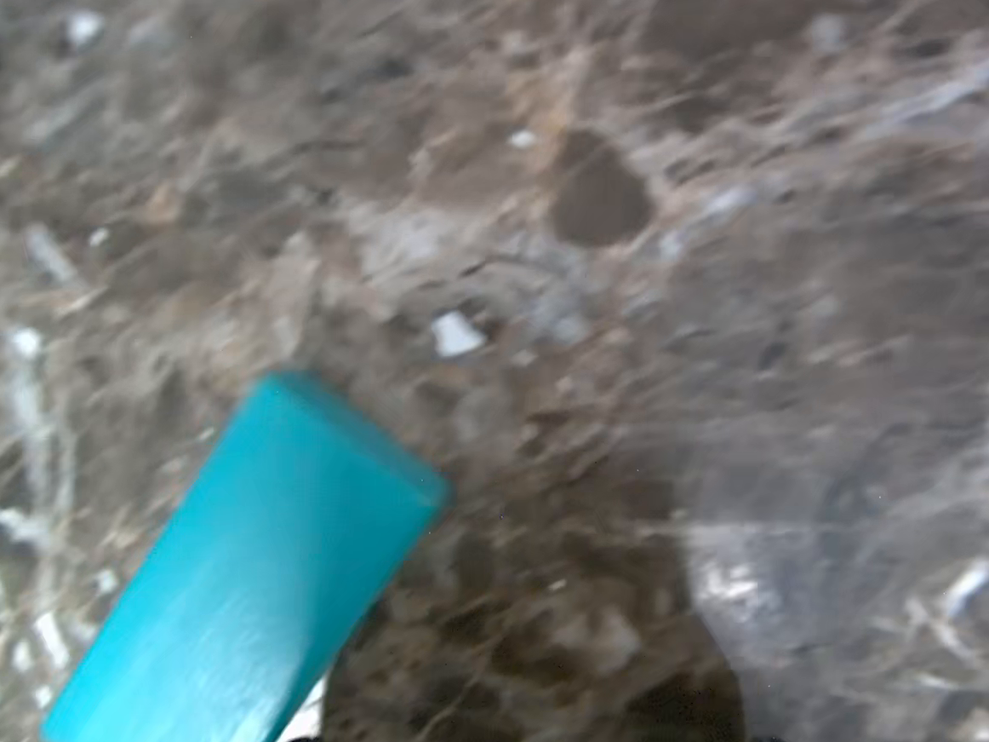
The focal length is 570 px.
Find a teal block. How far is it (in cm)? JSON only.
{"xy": [304, 514], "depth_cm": 8.0}
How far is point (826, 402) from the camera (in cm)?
9.5
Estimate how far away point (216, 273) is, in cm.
9.0
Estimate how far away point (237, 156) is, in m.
0.09
